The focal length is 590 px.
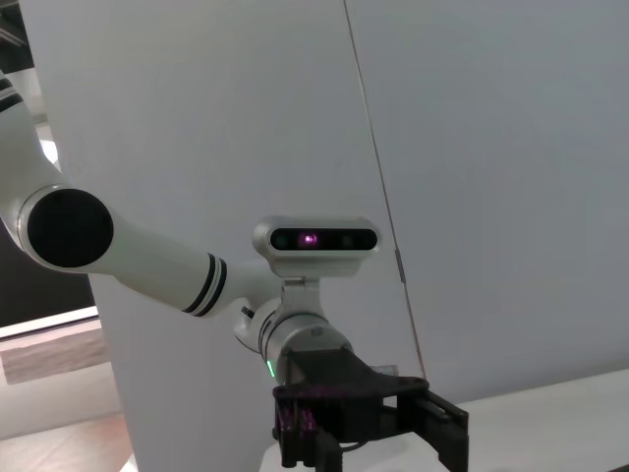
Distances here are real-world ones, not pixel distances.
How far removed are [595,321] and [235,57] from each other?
57.3 cm

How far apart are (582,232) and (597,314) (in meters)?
0.110

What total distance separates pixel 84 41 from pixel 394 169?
1.375 ft

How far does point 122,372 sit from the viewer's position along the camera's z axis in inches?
31.12

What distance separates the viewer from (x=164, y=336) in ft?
2.575

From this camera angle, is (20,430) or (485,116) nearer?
(485,116)

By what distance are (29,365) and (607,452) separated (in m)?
2.445

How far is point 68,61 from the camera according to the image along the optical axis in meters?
0.752

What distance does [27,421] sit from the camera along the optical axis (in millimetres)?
2383

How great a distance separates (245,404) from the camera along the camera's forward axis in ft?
2.588

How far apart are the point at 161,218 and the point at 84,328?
6.295 feet

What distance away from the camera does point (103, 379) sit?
2394mm

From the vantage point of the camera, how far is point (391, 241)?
770 mm

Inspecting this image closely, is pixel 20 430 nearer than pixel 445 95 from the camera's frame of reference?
No

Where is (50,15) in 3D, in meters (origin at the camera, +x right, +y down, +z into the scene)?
(-0.335, -0.276, 0.744)

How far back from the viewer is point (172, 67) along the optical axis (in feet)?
2.459

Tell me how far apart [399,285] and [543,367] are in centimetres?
22.0

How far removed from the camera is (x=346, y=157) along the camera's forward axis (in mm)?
761

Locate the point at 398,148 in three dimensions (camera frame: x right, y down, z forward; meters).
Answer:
(0.099, -0.113, 0.758)

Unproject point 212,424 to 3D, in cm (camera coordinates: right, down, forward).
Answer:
(-14.3, 24.7, 79.1)

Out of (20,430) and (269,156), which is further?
(20,430)
